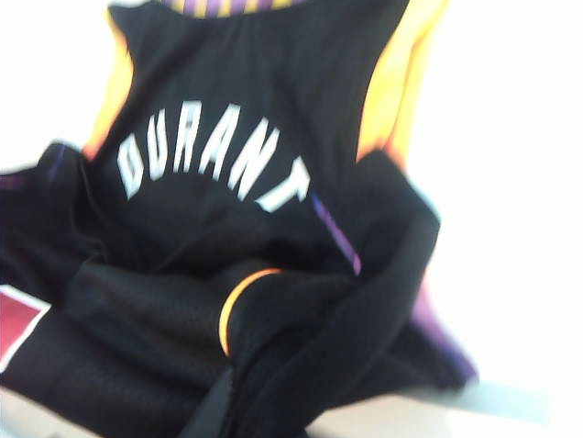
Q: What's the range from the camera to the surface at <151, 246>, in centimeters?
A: The surface at <151, 246> sits about 33.2 centimeters away.
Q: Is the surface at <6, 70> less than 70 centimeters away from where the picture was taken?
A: yes
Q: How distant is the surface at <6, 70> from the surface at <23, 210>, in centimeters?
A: I'd say 25.8 centimeters.
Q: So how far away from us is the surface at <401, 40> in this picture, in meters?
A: It's 0.245 meters away.
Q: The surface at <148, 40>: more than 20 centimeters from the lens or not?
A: yes
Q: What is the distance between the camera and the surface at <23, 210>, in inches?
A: The surface at <23, 210> sits about 14.8 inches away.
